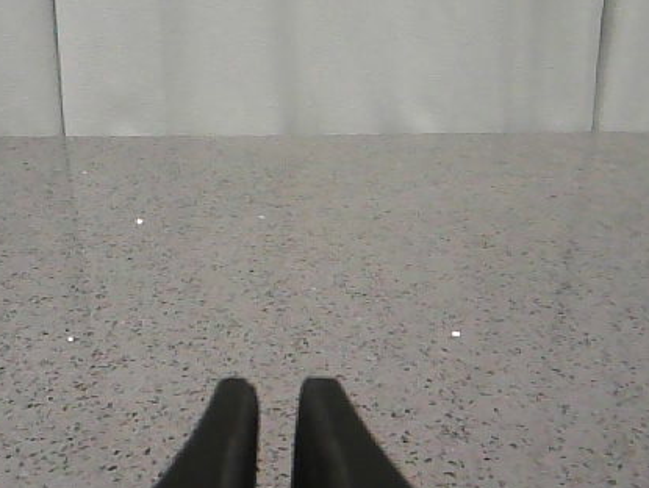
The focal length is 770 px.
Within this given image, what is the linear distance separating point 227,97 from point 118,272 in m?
0.273

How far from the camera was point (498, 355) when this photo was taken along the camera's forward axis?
0.325m

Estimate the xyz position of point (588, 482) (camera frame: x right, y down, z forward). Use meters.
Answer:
(0.084, 0.076, 0.256)

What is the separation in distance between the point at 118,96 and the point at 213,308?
0.320 meters

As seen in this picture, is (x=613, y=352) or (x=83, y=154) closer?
(x=613, y=352)

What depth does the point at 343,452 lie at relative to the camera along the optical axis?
9.1cm

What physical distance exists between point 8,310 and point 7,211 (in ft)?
0.441

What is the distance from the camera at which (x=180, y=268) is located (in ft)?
1.296

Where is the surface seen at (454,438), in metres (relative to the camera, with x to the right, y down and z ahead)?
(0.045, 0.067, 0.274)

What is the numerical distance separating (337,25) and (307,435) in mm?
564

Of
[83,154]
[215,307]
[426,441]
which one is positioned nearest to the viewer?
[426,441]

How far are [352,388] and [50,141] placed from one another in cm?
40.9

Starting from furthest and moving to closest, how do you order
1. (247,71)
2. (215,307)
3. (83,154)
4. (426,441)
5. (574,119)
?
1. (574,119)
2. (247,71)
3. (83,154)
4. (215,307)
5. (426,441)

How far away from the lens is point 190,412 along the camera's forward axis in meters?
0.283

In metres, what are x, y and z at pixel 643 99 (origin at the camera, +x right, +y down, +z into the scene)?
(0.263, -0.120, 0.656)

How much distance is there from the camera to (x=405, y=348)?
328 mm

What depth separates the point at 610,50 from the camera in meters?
0.639

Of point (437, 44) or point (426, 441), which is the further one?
point (437, 44)

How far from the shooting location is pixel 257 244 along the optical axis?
16.70 inches

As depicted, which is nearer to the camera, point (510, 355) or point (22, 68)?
point (510, 355)

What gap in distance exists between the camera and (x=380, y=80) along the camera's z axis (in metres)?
0.639

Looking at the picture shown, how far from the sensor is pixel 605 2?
0.627 meters

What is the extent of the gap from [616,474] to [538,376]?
58 mm
